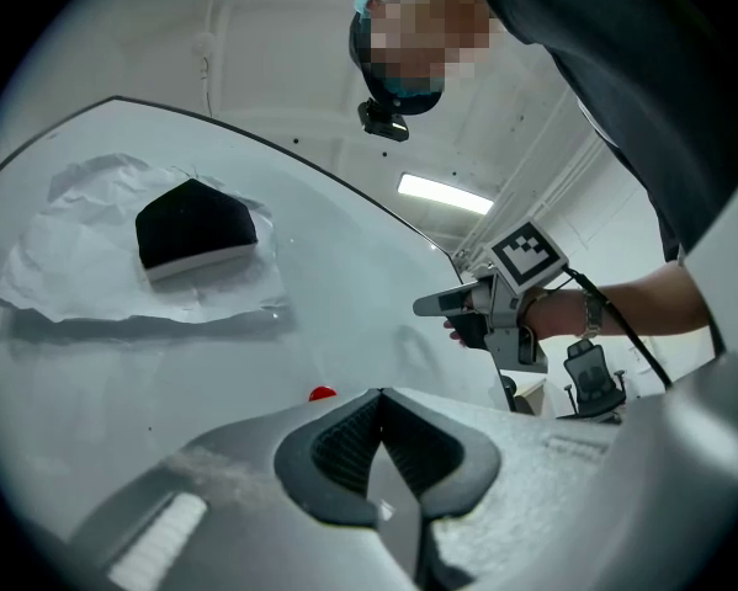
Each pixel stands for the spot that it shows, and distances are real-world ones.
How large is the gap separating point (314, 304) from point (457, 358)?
0.325 metres

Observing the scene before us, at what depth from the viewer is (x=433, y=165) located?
2.146m

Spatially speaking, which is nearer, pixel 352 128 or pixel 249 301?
pixel 249 301

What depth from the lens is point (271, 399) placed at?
134 mm

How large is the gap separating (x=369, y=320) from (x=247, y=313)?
5.99 inches

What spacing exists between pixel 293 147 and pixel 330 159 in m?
0.472

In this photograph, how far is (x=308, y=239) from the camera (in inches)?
10.23

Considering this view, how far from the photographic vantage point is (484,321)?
214mm

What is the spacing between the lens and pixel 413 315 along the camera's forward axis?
0.337m

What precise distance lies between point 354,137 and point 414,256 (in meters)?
2.181

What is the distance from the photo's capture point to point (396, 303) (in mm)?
321

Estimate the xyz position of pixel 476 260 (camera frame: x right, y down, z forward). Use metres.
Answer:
(1.859, -0.609, 2.923)

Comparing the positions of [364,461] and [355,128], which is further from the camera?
[355,128]

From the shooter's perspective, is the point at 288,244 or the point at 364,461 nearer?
the point at 364,461

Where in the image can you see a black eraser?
(195,227)

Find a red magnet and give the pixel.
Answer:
(323,395)

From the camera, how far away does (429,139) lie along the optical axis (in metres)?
1.847

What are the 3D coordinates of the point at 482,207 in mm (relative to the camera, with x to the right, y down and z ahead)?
(1313, -1026, 1832)

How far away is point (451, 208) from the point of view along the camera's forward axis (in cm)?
265.1
